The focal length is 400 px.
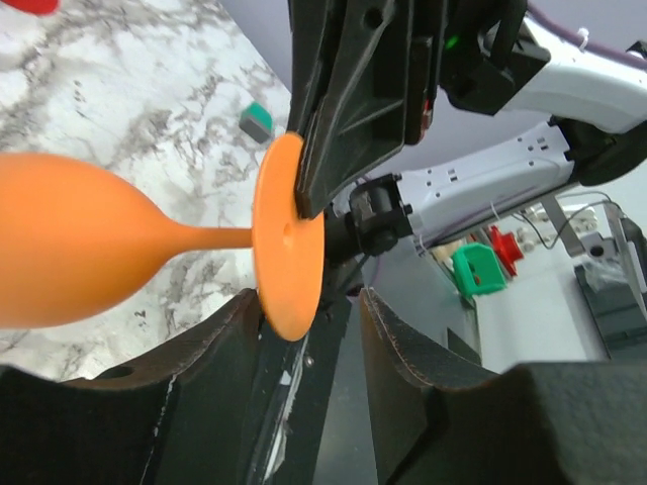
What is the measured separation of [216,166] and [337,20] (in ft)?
1.16

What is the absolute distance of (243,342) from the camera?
0.12 metres

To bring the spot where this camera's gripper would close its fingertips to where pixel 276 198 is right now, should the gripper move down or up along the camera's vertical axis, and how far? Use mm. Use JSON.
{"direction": "up", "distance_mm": 35}

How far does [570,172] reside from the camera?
0.44 metres

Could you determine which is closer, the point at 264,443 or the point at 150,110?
the point at 264,443

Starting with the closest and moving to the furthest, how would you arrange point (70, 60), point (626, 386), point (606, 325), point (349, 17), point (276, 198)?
point (626, 386)
point (276, 198)
point (349, 17)
point (70, 60)
point (606, 325)

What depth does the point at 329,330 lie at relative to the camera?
0.52 meters

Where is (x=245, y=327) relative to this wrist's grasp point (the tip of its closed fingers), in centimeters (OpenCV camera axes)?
(-1.9, 0.6, -2.5)

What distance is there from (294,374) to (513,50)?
369mm

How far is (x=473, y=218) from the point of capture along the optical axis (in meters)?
0.82

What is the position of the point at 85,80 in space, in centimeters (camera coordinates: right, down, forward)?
(-23.7, -16.4, 38.5)

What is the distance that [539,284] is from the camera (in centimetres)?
276.2

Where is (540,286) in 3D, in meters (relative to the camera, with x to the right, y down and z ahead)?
(1.489, 0.272, 2.743)

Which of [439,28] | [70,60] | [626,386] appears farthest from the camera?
[70,60]

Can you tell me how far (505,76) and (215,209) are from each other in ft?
1.05

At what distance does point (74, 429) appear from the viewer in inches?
1.82

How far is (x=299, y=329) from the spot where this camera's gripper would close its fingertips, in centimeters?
1.3

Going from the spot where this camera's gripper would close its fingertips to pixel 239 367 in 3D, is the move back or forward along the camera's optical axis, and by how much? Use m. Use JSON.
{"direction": "back", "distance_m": 0.034}

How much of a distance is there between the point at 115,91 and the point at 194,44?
0.19 meters

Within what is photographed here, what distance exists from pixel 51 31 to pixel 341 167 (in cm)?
37.7

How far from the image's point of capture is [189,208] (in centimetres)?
42.4

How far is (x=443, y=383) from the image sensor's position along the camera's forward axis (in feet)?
0.21

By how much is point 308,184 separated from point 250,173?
400 millimetres

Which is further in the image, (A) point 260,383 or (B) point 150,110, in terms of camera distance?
(B) point 150,110

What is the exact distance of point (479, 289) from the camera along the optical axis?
998 mm

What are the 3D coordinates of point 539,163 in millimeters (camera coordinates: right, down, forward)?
(236, -94, 437)
